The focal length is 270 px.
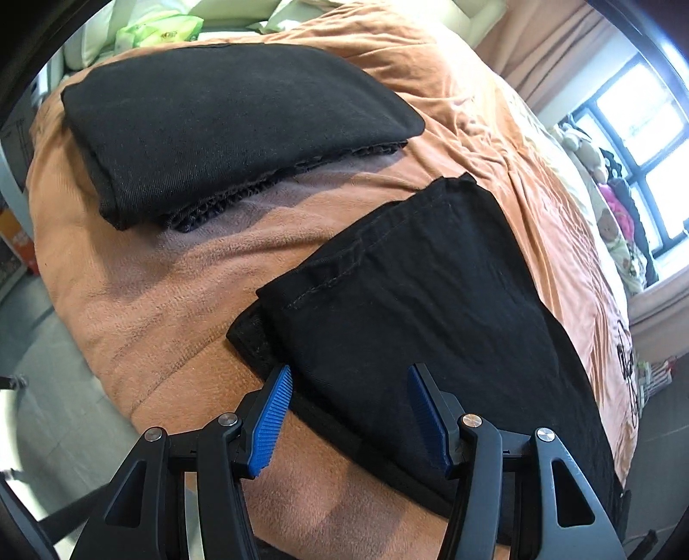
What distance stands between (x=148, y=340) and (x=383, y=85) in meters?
0.316

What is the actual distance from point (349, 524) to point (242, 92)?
26.5cm

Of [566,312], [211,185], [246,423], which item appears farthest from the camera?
[566,312]

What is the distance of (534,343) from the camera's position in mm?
218

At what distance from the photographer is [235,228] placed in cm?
13.9

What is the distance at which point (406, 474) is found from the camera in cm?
12.1

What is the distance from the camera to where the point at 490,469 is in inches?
1.98

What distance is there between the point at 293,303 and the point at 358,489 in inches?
4.02

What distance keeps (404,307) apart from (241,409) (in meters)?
0.111

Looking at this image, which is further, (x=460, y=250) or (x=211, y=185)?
(x=460, y=250)

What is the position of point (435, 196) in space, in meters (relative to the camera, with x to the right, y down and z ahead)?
(0.077, -0.087, 0.208)

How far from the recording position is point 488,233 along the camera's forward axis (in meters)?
0.226

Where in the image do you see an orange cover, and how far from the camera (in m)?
(172, 310), 0.107 m

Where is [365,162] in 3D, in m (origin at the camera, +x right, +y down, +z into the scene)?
(0.019, -0.124, 0.222)

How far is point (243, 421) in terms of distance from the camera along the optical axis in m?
0.075

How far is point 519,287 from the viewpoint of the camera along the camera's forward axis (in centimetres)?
23.6

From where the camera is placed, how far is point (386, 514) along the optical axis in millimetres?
110

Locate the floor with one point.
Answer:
(47, 387)

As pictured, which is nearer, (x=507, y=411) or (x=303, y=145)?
(x=303, y=145)
